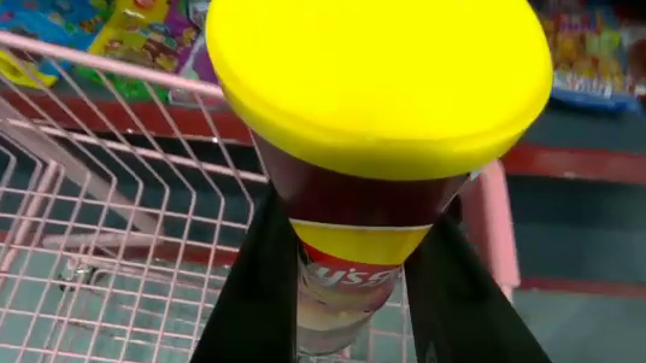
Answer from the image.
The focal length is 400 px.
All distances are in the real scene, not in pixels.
The distance separating point 595,151 and point 573,139 is roughly 3 centimetres.
The camera sees point 605,145 at a depth of 49 centimetres.
In this image, the depth of point 575,119 is roughly 50 centimetres.
In camera coordinates, point 573,139 has a depth of 49 centimetres.
The 3D distance between point 575,119 and point 616,25 comes to 17 centimetres.
Looking through the camera, point 136,17 is about 49 centimetres away.
